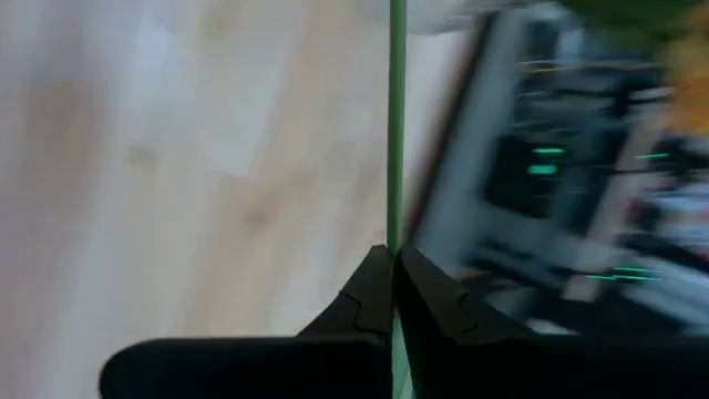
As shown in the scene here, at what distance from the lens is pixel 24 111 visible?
0.165 meters

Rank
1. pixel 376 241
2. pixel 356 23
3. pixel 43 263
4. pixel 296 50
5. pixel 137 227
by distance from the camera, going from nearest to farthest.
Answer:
pixel 43 263 < pixel 137 227 < pixel 296 50 < pixel 356 23 < pixel 376 241

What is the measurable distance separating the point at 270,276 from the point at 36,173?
17.8 cm

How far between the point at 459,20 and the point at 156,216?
0.246 meters

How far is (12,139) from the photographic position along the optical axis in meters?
0.165

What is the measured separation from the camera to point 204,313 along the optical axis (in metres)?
0.273

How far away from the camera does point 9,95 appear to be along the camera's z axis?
16.0 centimetres

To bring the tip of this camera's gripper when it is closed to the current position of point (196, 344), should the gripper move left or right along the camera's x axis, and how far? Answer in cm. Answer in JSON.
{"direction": "left", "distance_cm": 2.6}

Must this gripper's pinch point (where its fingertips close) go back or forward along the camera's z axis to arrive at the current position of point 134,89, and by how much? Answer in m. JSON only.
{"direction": "forward", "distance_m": 0.084}

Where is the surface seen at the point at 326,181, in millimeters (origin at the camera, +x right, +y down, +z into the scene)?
(-30, -18, 322)

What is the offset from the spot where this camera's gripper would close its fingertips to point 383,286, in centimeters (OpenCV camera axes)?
(-0.5, 0.0, -3.3)

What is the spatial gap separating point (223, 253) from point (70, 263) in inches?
3.62

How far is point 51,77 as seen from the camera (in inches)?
6.59

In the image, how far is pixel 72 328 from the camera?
20.9cm

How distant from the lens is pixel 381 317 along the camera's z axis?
6.4 cm

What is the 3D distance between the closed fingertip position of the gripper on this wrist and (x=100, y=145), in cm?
17.7

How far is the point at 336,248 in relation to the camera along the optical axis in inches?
14.23

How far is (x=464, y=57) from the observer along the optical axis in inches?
16.42

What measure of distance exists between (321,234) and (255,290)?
7.8cm

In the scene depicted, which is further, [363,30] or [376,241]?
[376,241]

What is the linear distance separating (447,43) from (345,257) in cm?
25.4

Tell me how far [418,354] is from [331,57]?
0.254 m

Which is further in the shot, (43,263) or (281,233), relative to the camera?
(281,233)

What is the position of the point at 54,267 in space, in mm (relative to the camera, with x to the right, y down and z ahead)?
(-166, 36, 193)

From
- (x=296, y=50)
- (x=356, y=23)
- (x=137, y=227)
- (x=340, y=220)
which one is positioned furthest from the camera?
(x=340, y=220)

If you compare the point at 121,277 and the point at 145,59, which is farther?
the point at 121,277

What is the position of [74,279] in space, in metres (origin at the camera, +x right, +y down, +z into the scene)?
(-0.163, 0.045, 0.202)
